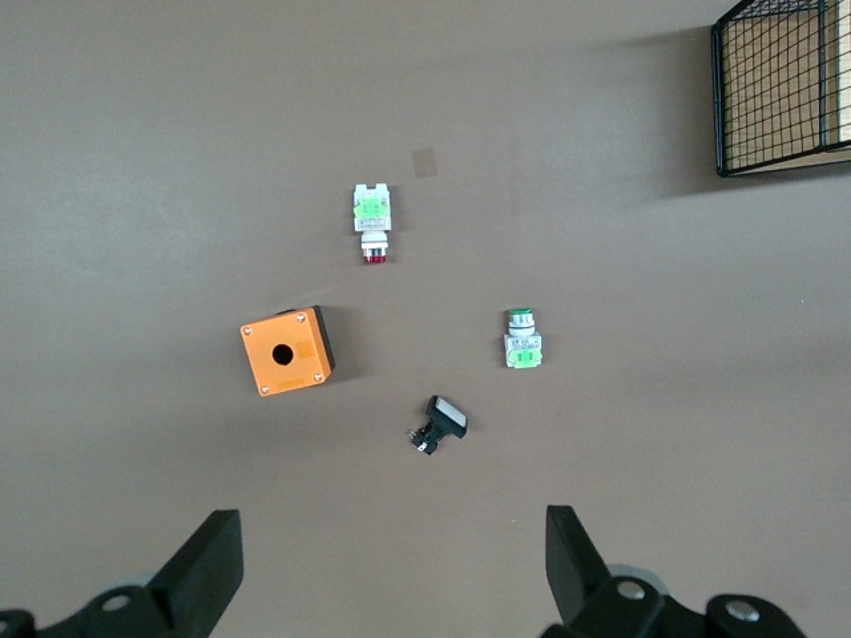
**will need to grip the white green connector located at column 521, row 339, how wide is it
Report lengths in inches. Tell me briefly.**
1.6 inches or so.

**will need to grip the orange box, how wide is it
Report lengths in inches. Tell me briefly.**
3.2 inches or so.

**What is the Euclidean distance between the white green connector located at column 521, row 339 and the orange box located at column 287, row 346? Report lengths in inches. Tell me briefly.**
Straight line: 9.8 inches.

**Give me a length estimate for the white green connector located at column 521, row 339. Report lengths in inches. Tell me briefly.**
Somewhere around 2.5 inches.

**Let me know the depth of the white green connector located at column 521, row 339. Report lengths in inches. Tell me briefly.**
Its depth is about 22.0 inches.

